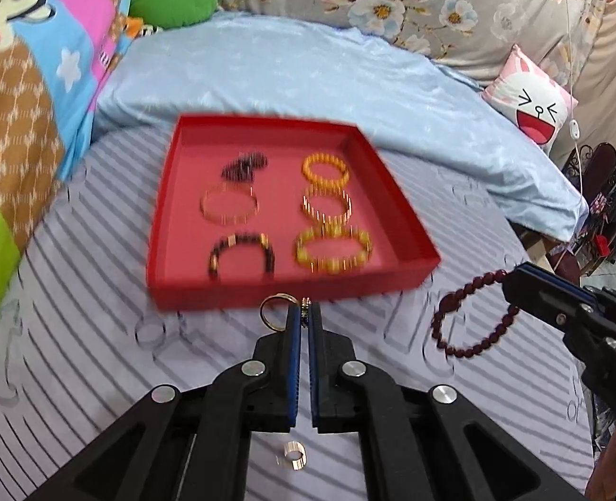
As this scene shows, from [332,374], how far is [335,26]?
3.973 feet

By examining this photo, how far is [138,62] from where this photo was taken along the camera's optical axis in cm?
41.0

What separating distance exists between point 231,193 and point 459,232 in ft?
0.968

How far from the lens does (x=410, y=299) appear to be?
27.1 cm

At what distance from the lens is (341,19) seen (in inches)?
33.70

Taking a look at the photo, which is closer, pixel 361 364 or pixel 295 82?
pixel 361 364

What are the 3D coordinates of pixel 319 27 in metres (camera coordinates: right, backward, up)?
(0.044, -0.816, 0.784)

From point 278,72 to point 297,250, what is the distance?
0.403 meters

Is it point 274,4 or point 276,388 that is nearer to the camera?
point 276,388

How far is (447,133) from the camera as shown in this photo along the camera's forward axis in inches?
19.77

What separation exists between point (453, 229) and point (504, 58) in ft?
3.775

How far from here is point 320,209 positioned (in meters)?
0.319

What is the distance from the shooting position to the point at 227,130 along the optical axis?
338 millimetres

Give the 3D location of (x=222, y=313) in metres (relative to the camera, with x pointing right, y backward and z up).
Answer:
(-0.068, -0.221, -0.050)

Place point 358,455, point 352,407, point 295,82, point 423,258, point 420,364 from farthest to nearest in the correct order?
1. point 295,82
2. point 423,258
3. point 420,364
4. point 358,455
5. point 352,407

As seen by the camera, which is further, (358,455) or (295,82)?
(295,82)

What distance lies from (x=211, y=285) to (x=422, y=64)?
1093 mm

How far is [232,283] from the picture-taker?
18.9 cm

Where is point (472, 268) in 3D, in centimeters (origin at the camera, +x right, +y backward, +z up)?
(20.3, -31.9, -2.5)

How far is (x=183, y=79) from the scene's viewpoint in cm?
38.6

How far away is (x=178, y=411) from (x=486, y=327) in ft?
1.011

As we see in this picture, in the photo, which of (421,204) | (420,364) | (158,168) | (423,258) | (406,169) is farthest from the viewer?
(406,169)

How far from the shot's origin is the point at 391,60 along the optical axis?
815 millimetres
